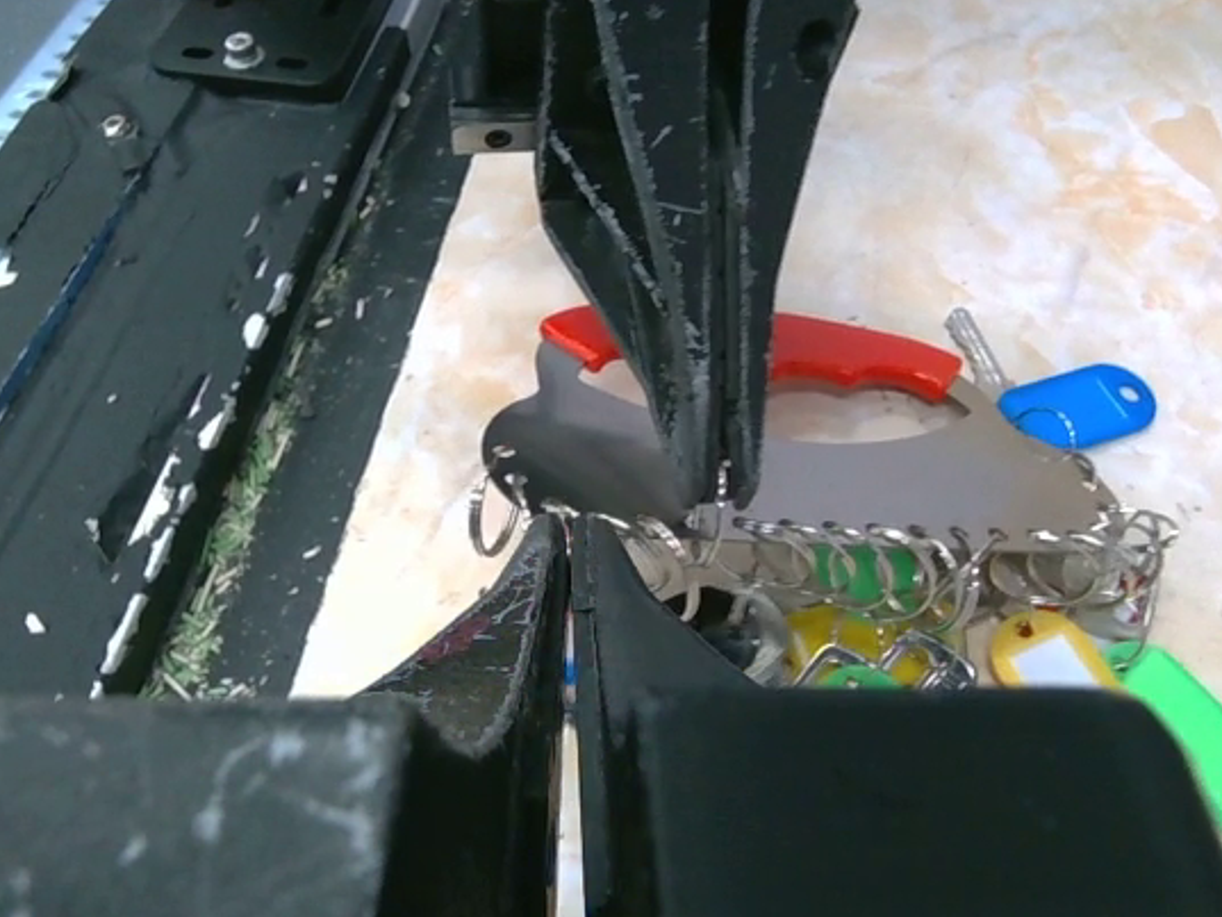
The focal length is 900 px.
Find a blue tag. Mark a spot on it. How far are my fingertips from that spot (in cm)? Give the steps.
Where the fingertips would meet: pixel (578, 540), depth ≈ 14.9 cm
Blue tag: pixel (1079, 410), depth ≈ 23.7 cm
Forward = object depth − fingertip depth = 23.7 − 14.9 = 8.8 cm
Right of the fingertips ≈ 13.2 cm
Down from the fingertips ≈ -2.2 cm
Straight-line distance = √(forward² + right² + down²) = √(8.8² + 13.2² + (-2.2)²) = 16.0 cm
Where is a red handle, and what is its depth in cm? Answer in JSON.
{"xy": [824, 353], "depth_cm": 23.8}
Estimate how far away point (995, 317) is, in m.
0.261
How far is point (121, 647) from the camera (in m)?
0.209
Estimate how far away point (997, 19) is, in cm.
33.9
